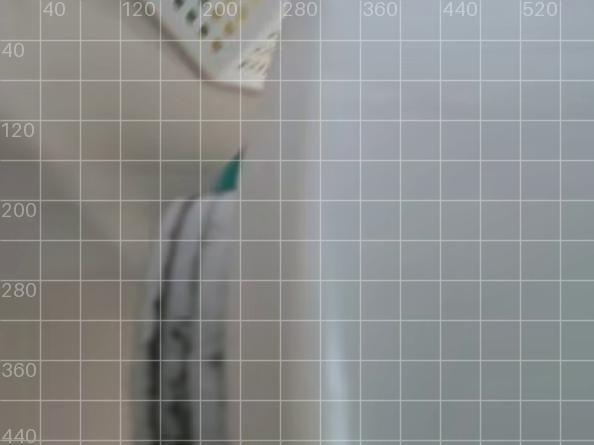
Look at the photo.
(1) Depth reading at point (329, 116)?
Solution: 5.6 cm
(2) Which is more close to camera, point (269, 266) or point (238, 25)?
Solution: Point (269, 266)
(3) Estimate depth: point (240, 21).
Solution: 54.2 cm
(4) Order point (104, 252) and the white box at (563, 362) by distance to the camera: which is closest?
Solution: The white box at (563, 362)
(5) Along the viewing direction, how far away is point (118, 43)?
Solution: 53.3 cm
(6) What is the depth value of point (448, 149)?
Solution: 5.4 cm
